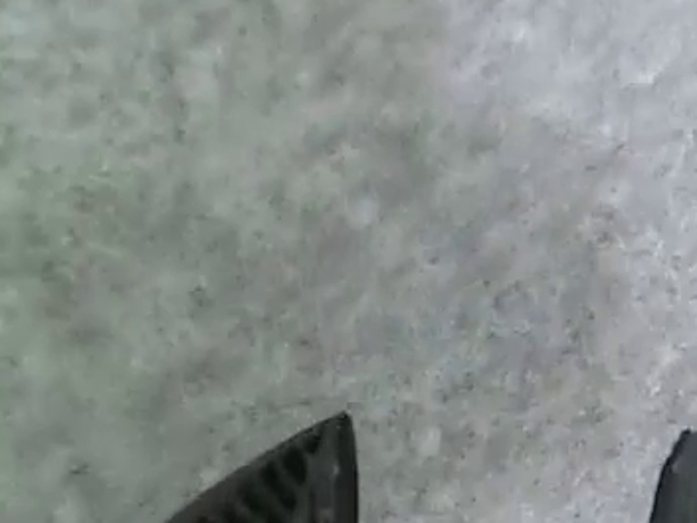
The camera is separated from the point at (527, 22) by 14 cm.
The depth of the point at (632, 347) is 14 cm.
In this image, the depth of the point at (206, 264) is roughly 13 cm.
